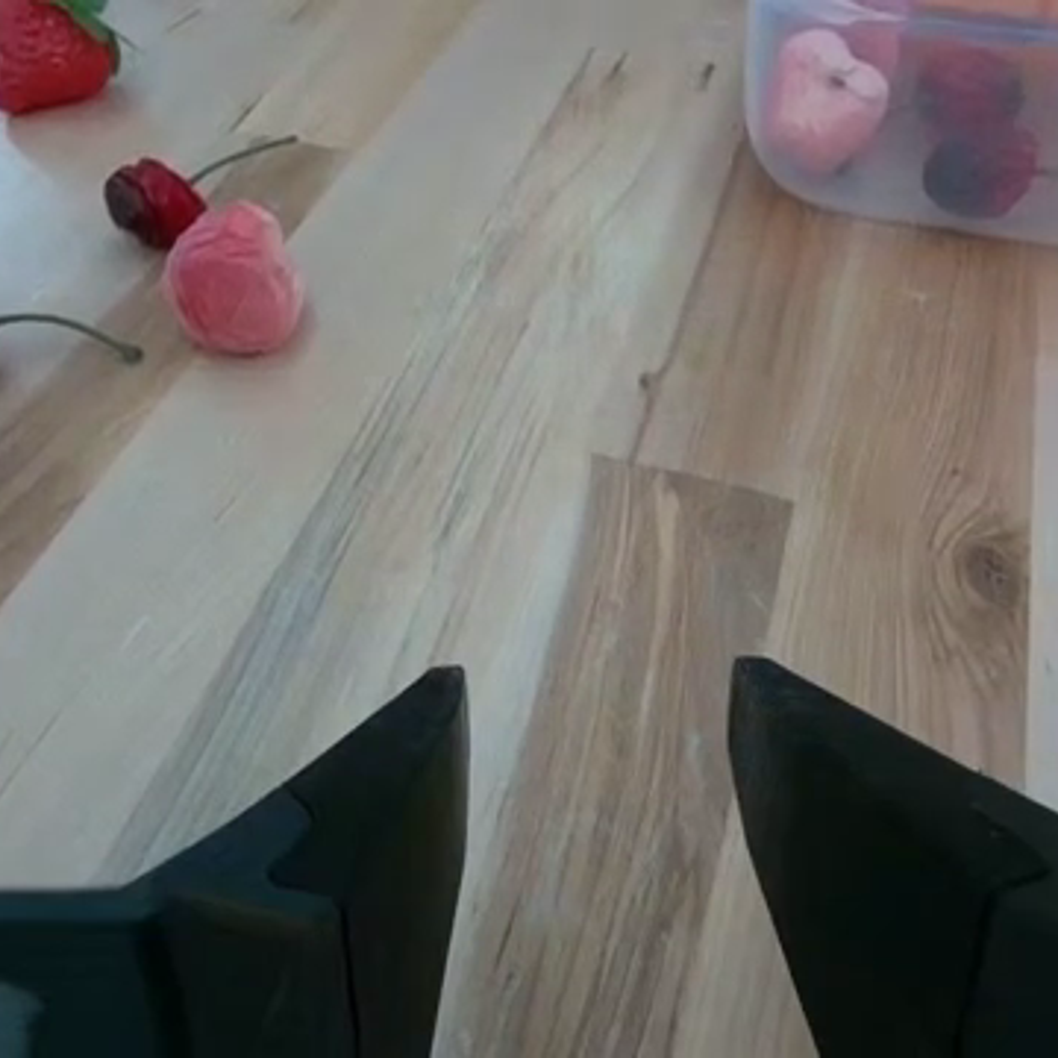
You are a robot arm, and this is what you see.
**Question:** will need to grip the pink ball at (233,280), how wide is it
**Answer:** 26 millimetres

